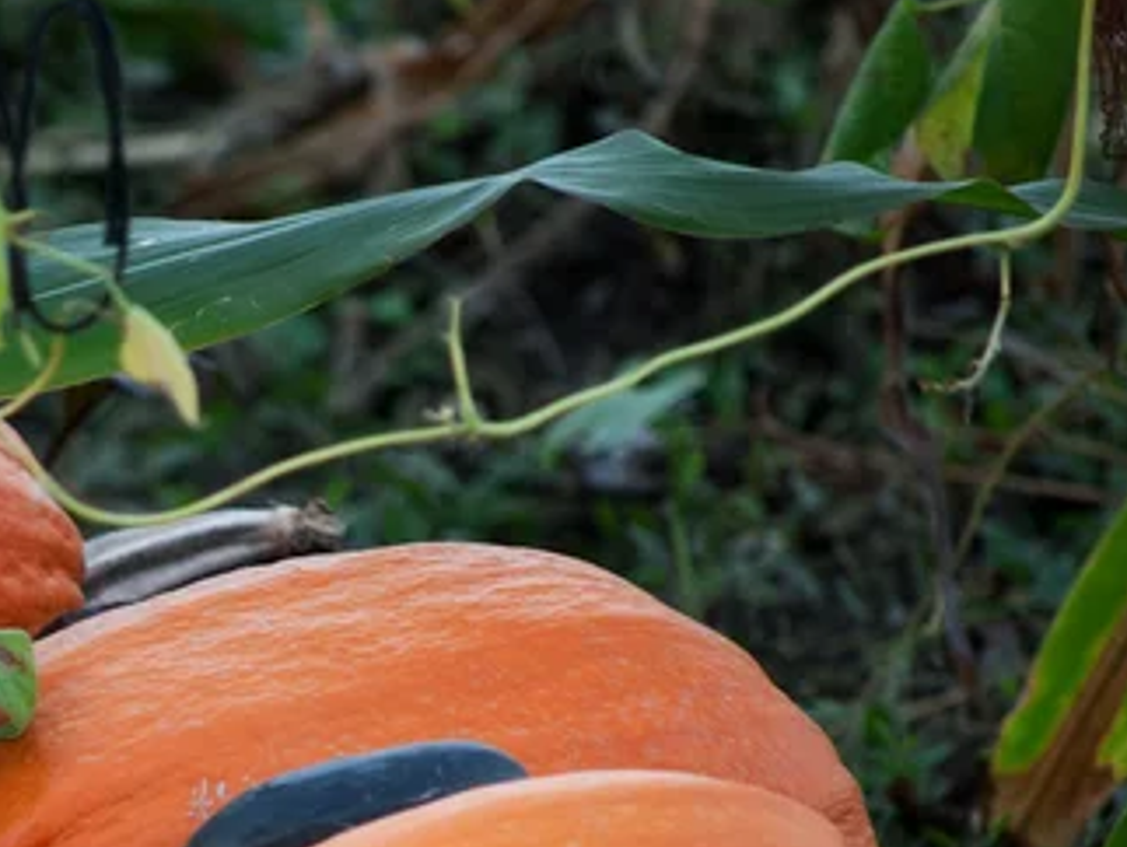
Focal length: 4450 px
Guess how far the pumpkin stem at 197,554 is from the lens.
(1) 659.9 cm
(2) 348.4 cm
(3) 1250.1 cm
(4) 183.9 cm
4
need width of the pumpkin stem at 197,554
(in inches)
1.0 in
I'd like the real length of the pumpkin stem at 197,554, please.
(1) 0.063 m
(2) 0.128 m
2
